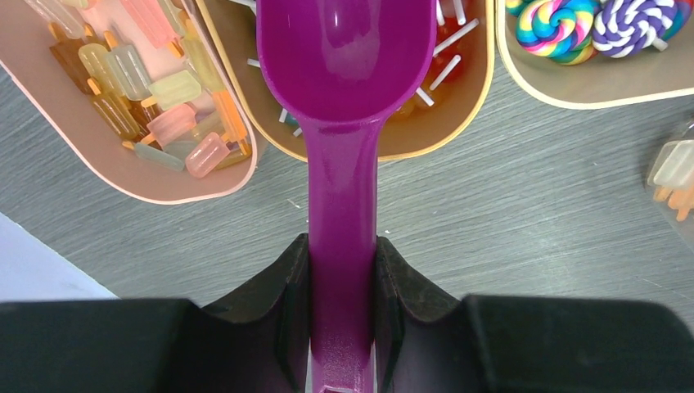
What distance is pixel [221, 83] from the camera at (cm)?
Approximately 17.2cm.
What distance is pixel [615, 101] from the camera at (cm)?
Approximately 12.9cm.
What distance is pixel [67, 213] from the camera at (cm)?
Approximately 28.3cm.
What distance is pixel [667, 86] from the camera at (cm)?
Approximately 12.7cm.
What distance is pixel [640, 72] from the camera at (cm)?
Approximately 13.9cm.
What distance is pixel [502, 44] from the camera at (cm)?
Approximately 12.1cm.
